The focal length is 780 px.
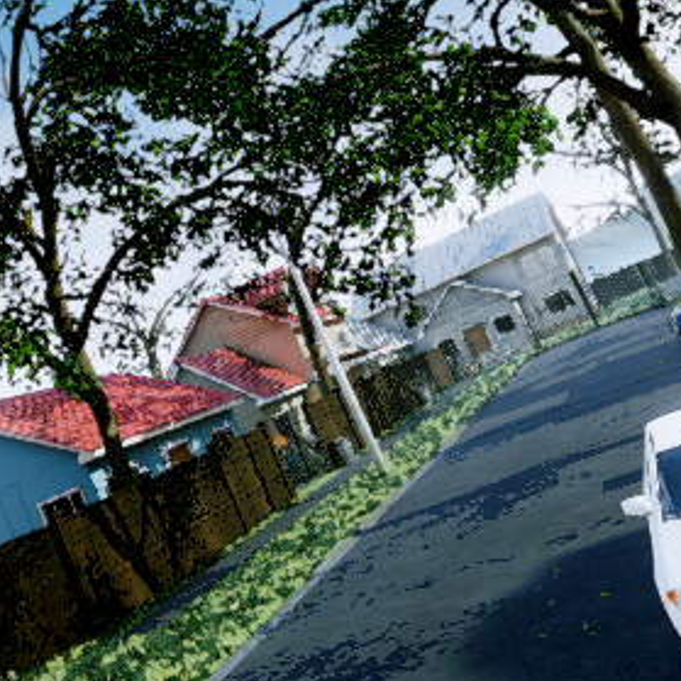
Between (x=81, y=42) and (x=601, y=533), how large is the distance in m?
16.0

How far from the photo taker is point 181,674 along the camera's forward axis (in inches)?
420

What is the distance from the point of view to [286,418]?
37722mm

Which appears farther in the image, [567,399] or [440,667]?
[567,399]

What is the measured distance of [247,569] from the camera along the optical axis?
645 inches

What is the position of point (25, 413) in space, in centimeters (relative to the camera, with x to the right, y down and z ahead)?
(-1110, 257, 2594)

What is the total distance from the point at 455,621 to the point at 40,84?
16.8 metres

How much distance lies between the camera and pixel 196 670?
10792mm

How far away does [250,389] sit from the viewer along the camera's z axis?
3565 centimetres

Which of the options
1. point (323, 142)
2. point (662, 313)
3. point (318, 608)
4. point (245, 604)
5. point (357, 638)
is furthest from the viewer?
point (662, 313)

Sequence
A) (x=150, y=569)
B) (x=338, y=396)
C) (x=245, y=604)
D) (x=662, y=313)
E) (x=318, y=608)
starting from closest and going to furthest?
(x=318, y=608) < (x=245, y=604) < (x=150, y=569) < (x=338, y=396) < (x=662, y=313)

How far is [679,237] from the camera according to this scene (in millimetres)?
30313

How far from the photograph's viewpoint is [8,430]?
2399cm

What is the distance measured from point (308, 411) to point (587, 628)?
67.7ft

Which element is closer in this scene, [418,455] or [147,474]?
[147,474]

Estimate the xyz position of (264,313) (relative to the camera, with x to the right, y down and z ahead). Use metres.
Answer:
(-4.18, -1.41, 40.36)

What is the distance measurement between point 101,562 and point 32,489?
9.69 meters

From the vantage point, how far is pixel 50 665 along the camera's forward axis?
44.9 feet

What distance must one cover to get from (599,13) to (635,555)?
395 inches

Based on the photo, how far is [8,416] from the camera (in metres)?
25.5

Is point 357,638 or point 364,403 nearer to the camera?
point 357,638

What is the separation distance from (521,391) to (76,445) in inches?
645

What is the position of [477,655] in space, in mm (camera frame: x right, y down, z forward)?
(1258, 3087, 8079)
